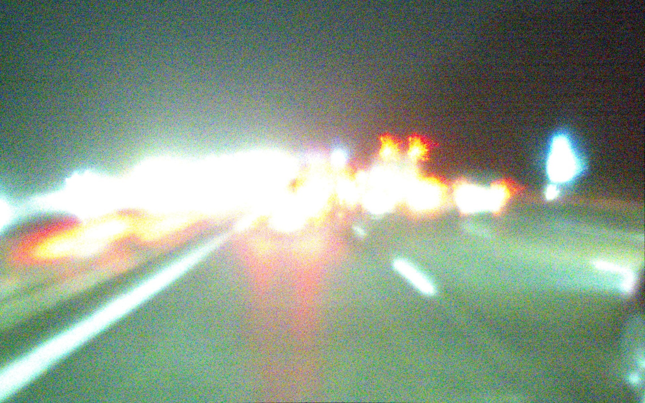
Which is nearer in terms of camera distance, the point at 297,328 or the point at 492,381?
the point at 492,381

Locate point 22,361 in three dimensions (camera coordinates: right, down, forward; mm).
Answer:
(-2444, 1334, 9426)

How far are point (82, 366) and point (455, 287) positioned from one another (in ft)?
27.3

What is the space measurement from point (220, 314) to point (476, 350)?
350 cm

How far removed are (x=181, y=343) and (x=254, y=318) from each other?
234 cm

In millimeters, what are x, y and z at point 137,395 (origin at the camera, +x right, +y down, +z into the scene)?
(-1312, 1414, 8281)

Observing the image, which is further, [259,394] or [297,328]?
[297,328]

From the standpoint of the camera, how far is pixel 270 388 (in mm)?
8695

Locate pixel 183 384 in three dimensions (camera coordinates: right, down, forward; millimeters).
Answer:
(-1034, 1408, 8706)

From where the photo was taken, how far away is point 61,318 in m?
12.4

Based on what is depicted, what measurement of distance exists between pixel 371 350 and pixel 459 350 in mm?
793

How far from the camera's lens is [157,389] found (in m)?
8.42

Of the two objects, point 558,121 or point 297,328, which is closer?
point 297,328

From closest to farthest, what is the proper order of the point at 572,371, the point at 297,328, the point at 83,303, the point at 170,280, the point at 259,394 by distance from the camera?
the point at 259,394, the point at 572,371, the point at 297,328, the point at 83,303, the point at 170,280

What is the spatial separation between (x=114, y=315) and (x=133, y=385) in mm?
4605

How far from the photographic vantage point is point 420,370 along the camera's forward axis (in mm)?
9378

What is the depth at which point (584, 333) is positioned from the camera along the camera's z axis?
38.6 feet

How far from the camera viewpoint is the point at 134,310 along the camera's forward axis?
13.8 meters

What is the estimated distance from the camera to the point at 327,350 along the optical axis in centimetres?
1063

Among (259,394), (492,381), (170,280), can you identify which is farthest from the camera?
(170,280)

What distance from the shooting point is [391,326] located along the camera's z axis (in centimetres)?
1226

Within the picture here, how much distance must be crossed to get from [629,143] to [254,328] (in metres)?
55.8

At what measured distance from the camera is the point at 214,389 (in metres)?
8.54
